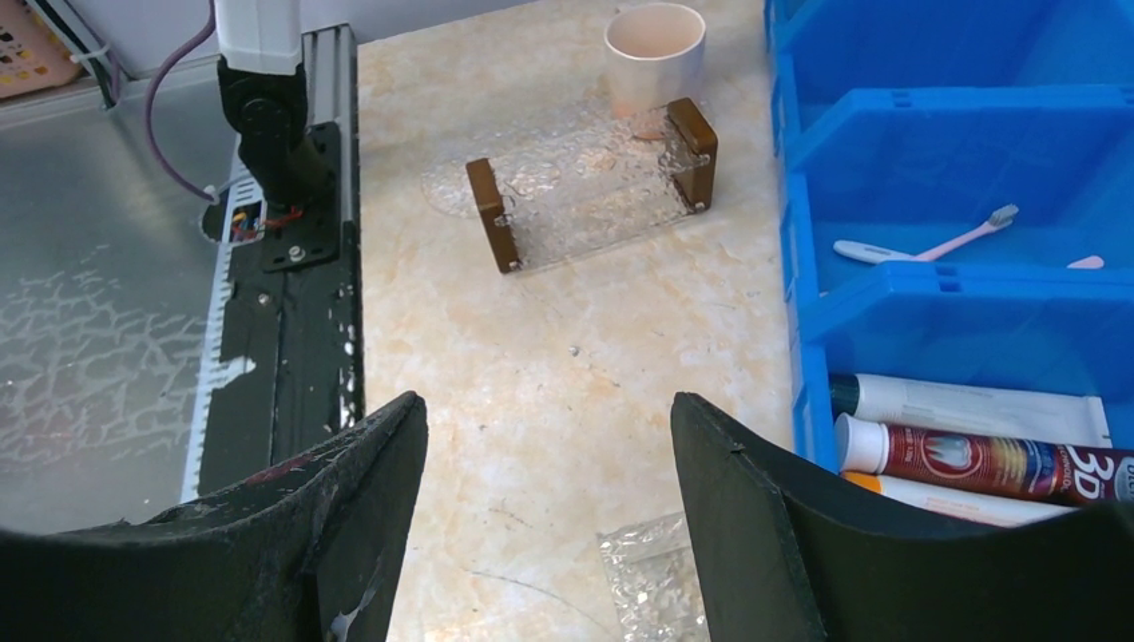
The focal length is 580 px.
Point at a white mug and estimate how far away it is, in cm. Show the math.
Position in the image: (655, 32)
Opposite edges: (607, 61), (702, 57)
Size in pixels = √((702 − 607)² + (61 − 57)²) = 95 px
True size ≈ 8.0 cm
Depth = focal length × true size ÷ size in pixels = 580 × 8.0 ÷ 95 = 48.8 cm
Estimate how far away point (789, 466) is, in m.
0.094
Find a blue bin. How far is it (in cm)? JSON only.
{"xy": [927, 321], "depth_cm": 32.2}
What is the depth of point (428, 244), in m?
0.521
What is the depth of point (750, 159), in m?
0.528
